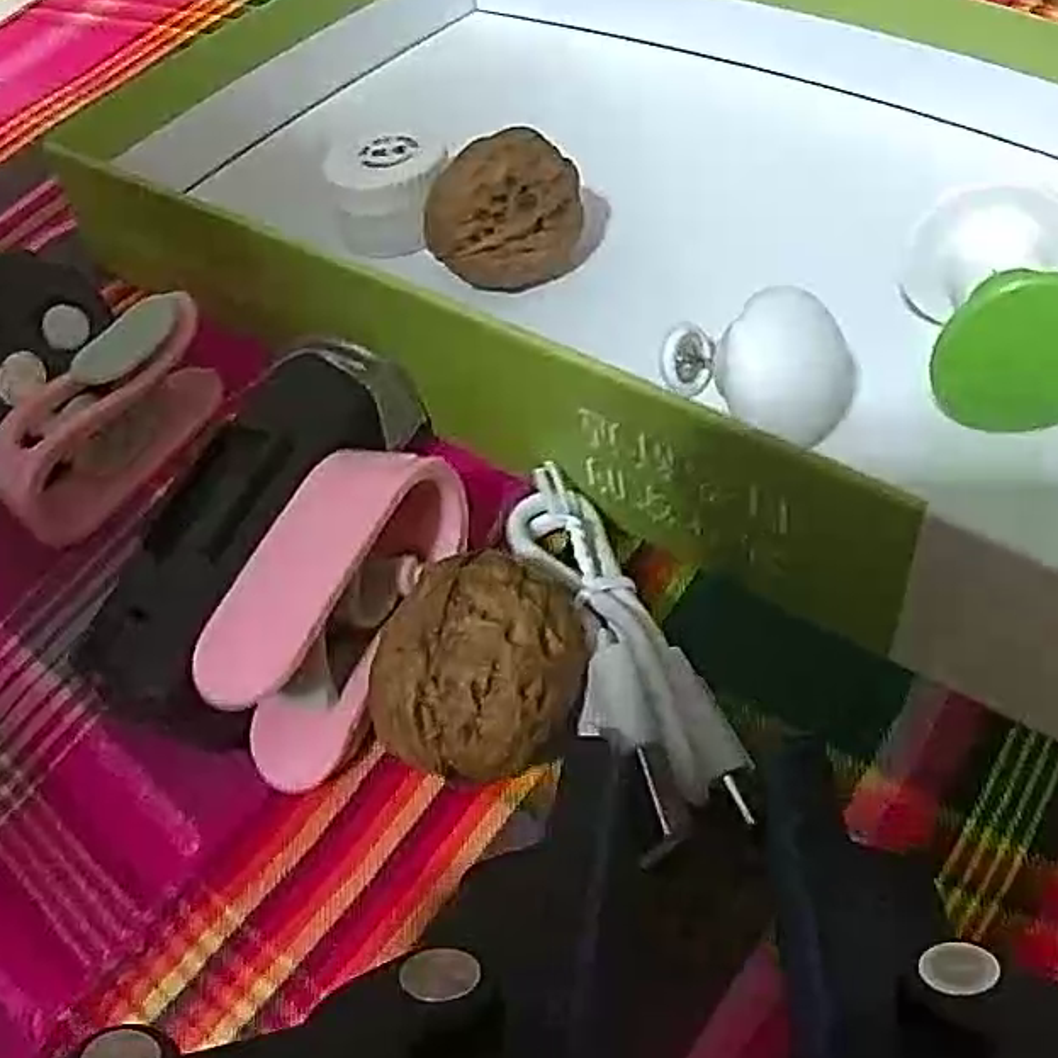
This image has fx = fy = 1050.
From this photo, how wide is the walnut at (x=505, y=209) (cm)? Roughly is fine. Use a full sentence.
The breadth of the walnut at (x=505, y=209) is about 3 cm.
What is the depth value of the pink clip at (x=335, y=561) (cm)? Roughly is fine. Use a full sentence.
The z-distance from the camera to the pink clip at (x=335, y=561) is 13 cm.
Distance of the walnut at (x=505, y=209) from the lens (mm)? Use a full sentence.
From the viewpoint of this photo, the walnut at (x=505, y=209) is 182 mm away.
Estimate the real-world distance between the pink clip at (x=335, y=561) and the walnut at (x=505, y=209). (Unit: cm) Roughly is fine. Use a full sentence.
A straight line from the pink clip at (x=335, y=561) to the walnut at (x=505, y=209) would be 8 cm long.
